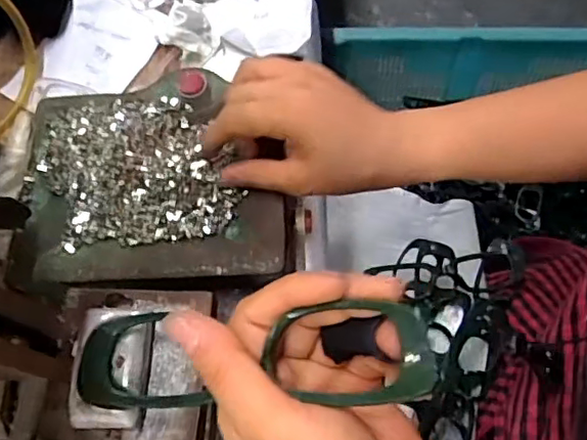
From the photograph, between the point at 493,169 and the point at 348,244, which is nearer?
the point at 493,169

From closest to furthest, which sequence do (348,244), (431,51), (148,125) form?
(148,125) → (348,244) → (431,51)

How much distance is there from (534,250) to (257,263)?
53.2cm

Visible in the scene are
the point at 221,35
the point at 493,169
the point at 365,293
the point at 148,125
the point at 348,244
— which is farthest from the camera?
the point at 348,244

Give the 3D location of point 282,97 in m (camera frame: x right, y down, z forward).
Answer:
(-0.007, -0.081, 0.402)

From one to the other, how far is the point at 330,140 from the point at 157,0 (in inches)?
14.38

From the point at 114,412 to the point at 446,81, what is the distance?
1373 mm

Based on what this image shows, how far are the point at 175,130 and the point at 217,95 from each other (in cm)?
4.3

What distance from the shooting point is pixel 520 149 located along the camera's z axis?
42.0cm

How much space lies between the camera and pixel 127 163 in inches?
18.28

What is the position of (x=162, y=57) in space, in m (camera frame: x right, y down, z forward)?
(-0.133, -0.165, 0.616)

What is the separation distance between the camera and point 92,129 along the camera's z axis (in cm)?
48.1

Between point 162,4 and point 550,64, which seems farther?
point 550,64

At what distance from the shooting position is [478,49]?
1.319 metres

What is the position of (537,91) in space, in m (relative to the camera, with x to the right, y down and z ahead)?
(0.171, -0.090, 0.426)

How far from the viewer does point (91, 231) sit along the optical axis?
45.8 centimetres

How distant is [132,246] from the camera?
1.455 feet

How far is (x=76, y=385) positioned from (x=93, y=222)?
0.703 ft

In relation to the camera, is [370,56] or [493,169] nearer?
[493,169]

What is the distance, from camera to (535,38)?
126.8cm

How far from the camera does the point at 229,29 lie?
608 millimetres

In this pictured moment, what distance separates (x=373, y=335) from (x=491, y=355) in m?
0.354

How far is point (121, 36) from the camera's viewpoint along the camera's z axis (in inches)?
25.42
